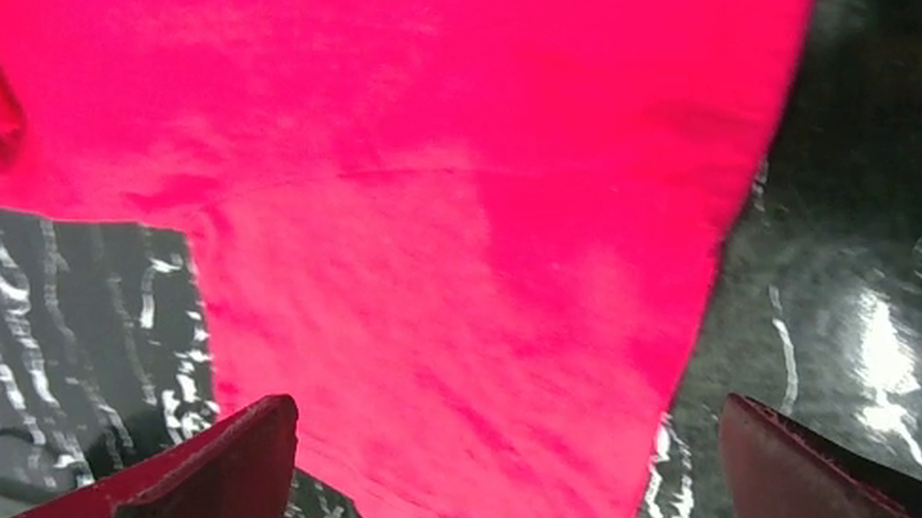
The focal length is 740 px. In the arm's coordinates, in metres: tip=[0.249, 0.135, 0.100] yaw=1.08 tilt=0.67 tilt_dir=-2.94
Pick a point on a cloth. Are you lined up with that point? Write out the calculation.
Cloth: pixel (444, 106)
Spot straight below the gripper: (639, 287)
Offset right in the image ≈ -0.064 m
Offset up in the image ≈ 0.051 m
Image right, in the arm's axes = (cos(yaw), sin(yaw)) = (cos(1.08), sin(1.08)) = (0.471, 0.882)
Image up, in the arm's axes = (-sin(yaw), cos(yaw)) = (-0.882, 0.471)
Move = offset right · image right + offset up · image up = -0.064 · (0.471, 0.882) + 0.051 · (-0.882, 0.471) = (-0.075, -0.032) m
New position = tip + move = (0.249, 0.135) + (-0.075, -0.032) = (0.174, 0.103) m
Distance to move = √((-0.075)² + (-0.032)²) = 0.082 m
Lined up (within 0.02 m)? 0.082 ≥ 0.02, so no
